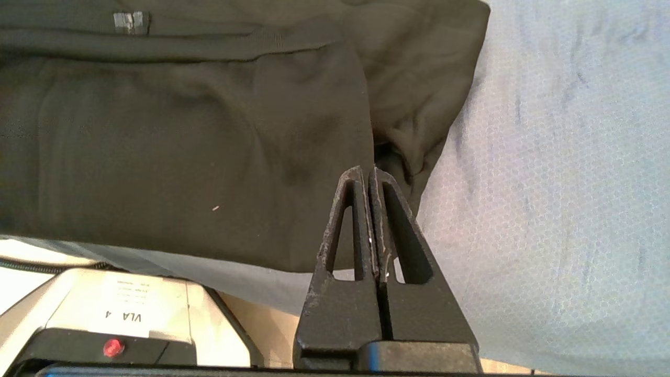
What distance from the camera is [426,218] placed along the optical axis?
0.27 metres

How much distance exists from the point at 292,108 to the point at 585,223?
244mm

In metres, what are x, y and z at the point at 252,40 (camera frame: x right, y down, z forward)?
(-0.073, -0.128, 0.290)

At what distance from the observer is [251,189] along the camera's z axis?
0.27m

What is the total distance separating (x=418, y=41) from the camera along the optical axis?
312mm

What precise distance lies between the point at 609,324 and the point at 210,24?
1.405 feet

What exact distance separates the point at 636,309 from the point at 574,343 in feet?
0.17

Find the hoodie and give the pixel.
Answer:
(182, 146)

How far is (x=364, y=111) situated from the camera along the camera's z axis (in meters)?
0.24

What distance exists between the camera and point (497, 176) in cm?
27.3

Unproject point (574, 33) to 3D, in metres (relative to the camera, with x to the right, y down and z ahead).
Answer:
(0.231, -0.151, 0.324)

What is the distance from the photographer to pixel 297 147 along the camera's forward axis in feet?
0.83

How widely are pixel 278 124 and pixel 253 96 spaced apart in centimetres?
3.2

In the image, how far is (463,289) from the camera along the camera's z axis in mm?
264

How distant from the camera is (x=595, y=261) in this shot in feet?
0.84
